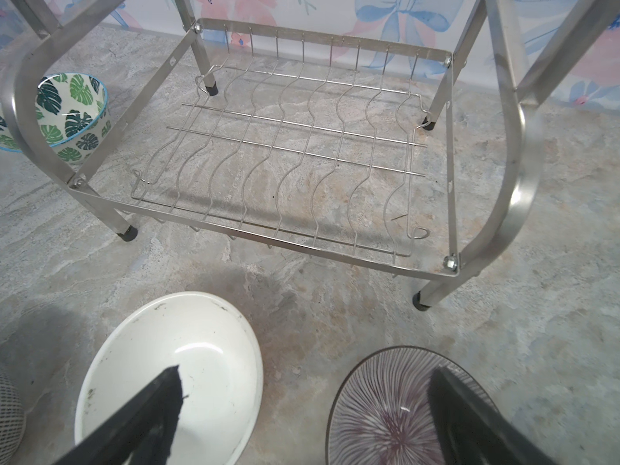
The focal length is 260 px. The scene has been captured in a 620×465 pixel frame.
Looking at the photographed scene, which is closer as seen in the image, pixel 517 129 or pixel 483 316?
pixel 517 129

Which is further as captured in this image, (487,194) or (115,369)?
(487,194)

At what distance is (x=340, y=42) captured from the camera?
1.002ft

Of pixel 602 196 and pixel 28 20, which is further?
pixel 602 196

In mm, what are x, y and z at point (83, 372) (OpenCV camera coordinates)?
(-195, 112, 221)

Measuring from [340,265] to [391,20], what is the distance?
356 mm

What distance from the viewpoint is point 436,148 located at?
1.110ft

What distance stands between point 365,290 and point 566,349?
17.9cm

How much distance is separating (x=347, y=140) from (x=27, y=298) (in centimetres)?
37.8

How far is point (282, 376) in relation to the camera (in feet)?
0.730

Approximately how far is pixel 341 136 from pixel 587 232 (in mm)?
290

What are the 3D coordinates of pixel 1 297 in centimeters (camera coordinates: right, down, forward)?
(-30.0, 5.9, 24.8)

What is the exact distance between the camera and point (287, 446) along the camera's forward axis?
201mm

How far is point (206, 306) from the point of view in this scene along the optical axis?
200 millimetres

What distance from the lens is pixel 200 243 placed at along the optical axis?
0.276 metres

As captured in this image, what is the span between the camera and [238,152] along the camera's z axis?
0.333 meters

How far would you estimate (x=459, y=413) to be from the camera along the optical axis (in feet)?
0.262
